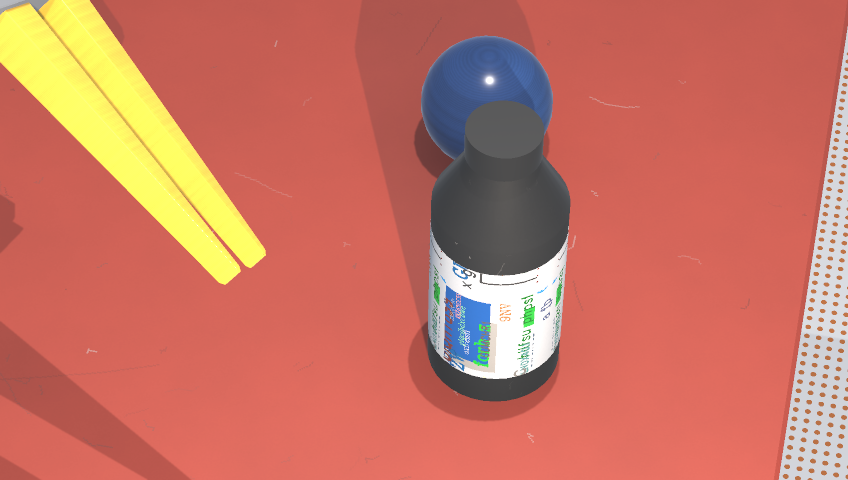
Query: Quick one: depth of the spot at pixel (35, 385), in metres?
Result: 1.22 metres
Query: Can you estimate how far the spot at pixel (474, 268) is from the ball at (478, 84), in metres?
Result: 0.13 metres
Query: For this image, determine the depth of the bottle at (497, 258). (Unit: metres)
Result: 1.15 metres
Query: Determine the distance from the spot at pixel (486, 283) to the spot at pixel (35, 385). (Unit: metres)
Result: 0.20 metres
Query: Tell me the distance from the viewpoint to the ball at (478, 84). (Unit: metres)
Result: 1.26 metres
Query: How far does the camera sit from the spot at pixel (474, 268), in metres?
Result: 1.16 metres
Query: How far apart, point to point, are the bottle at (497, 258) and the spot at pixel (105, 334), in metres?
Result: 0.18 metres
